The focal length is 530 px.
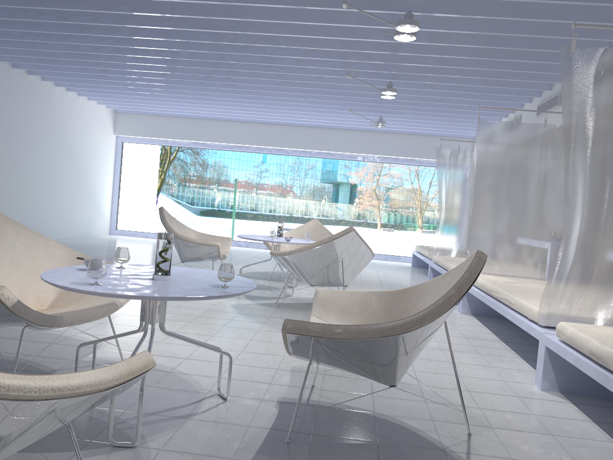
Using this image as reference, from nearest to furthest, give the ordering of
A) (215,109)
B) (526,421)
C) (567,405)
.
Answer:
(526,421) → (567,405) → (215,109)

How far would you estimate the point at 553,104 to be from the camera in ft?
19.4

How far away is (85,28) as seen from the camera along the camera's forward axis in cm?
545

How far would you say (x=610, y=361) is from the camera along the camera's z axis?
216 cm

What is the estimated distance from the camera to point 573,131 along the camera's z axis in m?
2.90

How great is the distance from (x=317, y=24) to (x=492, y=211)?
7.76 feet

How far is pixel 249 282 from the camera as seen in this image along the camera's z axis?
224cm

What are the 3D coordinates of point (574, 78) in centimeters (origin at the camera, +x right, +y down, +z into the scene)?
(145, -82, 287)

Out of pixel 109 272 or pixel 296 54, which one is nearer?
pixel 109 272

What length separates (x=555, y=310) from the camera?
2.91m

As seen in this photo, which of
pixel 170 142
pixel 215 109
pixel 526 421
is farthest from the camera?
pixel 170 142

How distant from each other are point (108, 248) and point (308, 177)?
5.19m

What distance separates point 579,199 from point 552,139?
2.37m

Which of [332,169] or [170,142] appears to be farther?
[332,169]

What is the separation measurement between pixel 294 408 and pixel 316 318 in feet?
1.41

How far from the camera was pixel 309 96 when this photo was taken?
7.71 m

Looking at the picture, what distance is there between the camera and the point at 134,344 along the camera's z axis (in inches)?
120

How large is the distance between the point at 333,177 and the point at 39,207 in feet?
19.9

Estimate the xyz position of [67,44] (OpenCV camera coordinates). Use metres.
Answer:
(-2.79, -2.17, 6.20)

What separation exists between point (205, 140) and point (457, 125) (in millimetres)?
4758

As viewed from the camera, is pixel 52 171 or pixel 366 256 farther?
pixel 52 171

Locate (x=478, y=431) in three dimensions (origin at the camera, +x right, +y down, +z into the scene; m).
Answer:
(0.72, 0.84, 2.22)

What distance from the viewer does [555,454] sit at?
2055 millimetres
